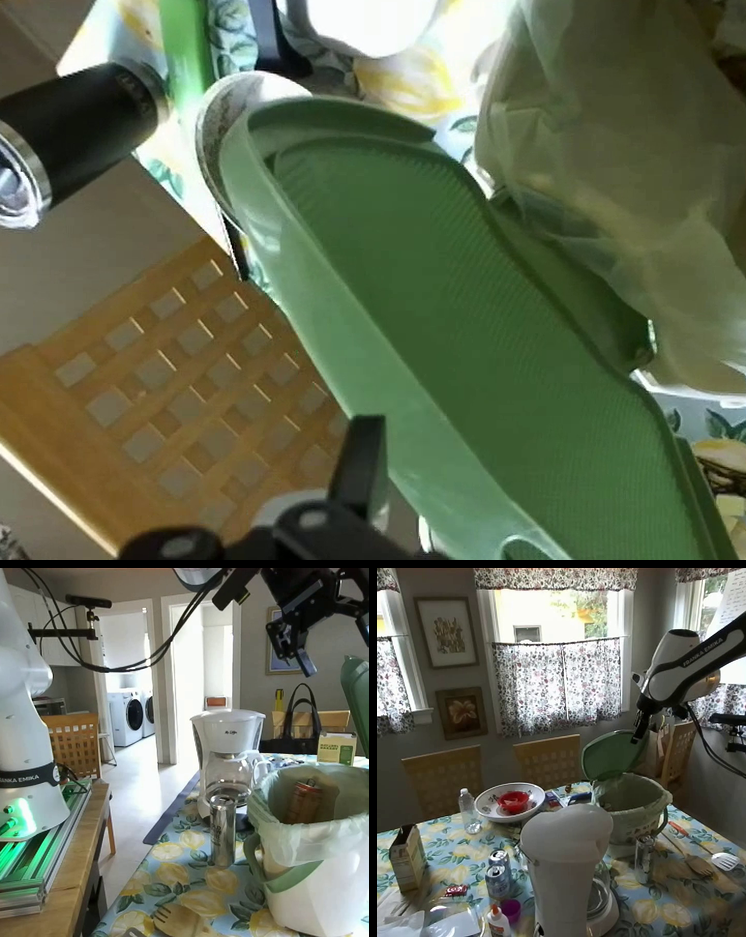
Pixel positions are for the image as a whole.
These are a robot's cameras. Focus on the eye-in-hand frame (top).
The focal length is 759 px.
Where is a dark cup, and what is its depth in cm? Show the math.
Location: (54, 139)
Opposite edges: (36, 85), (77, 191)
Size in pixels = sqrt((77 - 36)^2 + (191 - 85)^2) = 114 px
True size ≈ 9.3 cm
Distance from the camera = focal length * true size / size in pixels = 759 * 9.3 / 114 = 61.9 cm
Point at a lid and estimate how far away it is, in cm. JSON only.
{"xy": [468, 330], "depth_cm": 27.9}
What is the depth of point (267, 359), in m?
1.004
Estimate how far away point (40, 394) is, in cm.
81.5
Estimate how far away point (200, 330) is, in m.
0.946
